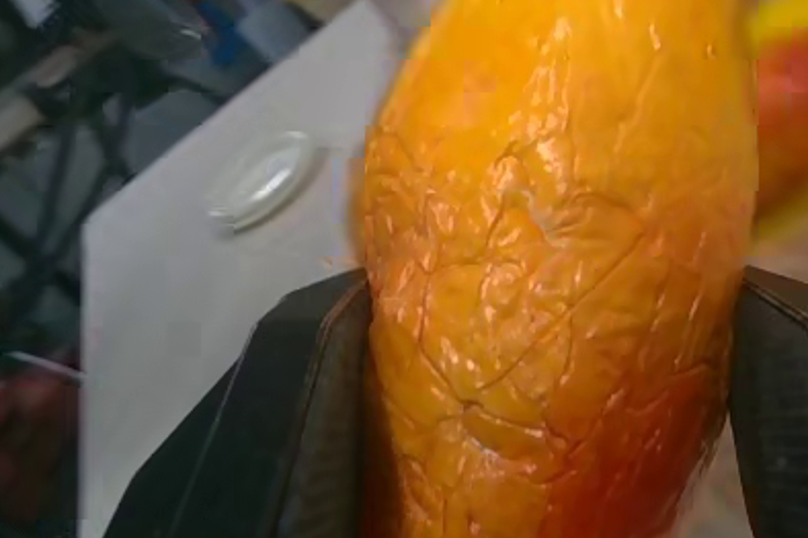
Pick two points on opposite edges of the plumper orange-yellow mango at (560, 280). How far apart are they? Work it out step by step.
Physical size: about 3.9 cm
Edges: (368, 271), (737, 289)
Size in pixels = sqrt((737 - 368)^2 + (289 - 271)^2) = 369 px
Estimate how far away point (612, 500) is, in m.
0.08
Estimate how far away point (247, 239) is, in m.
0.53
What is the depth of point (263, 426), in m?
0.06
